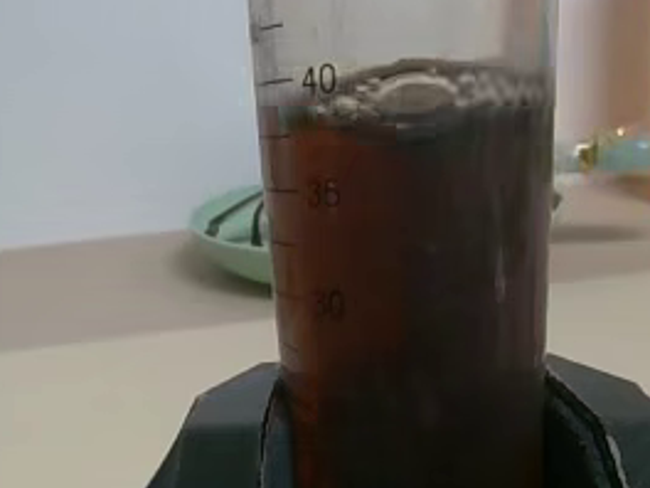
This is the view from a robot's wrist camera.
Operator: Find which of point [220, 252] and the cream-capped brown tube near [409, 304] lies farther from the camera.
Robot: Point [220, 252].
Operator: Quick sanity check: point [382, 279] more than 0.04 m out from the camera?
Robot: Yes.
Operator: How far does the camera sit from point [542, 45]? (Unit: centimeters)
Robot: Approx. 7.8 cm.
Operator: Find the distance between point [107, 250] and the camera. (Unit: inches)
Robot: Approx. 21.9 in.
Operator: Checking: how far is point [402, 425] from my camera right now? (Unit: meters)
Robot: Approx. 0.077 m.
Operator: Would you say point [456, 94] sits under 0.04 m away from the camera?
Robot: No.
